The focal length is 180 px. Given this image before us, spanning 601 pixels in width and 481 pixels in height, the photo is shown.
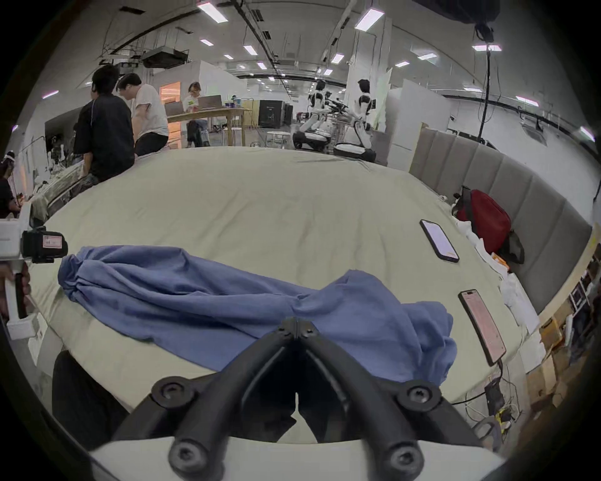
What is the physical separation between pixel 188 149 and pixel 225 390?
4.039ft

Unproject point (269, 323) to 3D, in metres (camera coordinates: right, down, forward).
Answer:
(-0.031, 0.082, 0.163)

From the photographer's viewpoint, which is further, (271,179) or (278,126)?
(278,126)

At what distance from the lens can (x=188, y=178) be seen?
0.499 metres

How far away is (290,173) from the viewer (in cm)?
60.2

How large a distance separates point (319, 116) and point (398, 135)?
1607mm

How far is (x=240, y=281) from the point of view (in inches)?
7.31

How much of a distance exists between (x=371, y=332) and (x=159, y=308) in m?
0.234

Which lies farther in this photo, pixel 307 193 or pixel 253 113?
pixel 253 113

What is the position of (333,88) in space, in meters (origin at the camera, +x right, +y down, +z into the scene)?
(1.291, -5.997, 5.250)

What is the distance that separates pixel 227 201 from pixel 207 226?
0.350ft

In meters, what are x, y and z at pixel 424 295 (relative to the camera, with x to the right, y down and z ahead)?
(0.208, 0.092, 0.244)

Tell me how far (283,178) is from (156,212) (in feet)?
1.269

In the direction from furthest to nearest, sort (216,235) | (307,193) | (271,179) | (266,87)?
(266,87)
(271,179)
(307,193)
(216,235)

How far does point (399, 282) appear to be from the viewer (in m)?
0.264

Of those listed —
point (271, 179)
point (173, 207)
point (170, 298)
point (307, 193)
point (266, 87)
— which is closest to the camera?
point (170, 298)

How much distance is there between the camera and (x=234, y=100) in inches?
66.07

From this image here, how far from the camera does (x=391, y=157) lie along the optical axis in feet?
8.469

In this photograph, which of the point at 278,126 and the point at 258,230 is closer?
the point at 258,230

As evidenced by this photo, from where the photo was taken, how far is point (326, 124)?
3.393m

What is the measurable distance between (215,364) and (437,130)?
126.1 cm

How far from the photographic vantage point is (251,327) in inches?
6.32

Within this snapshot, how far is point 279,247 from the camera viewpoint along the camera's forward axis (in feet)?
0.966
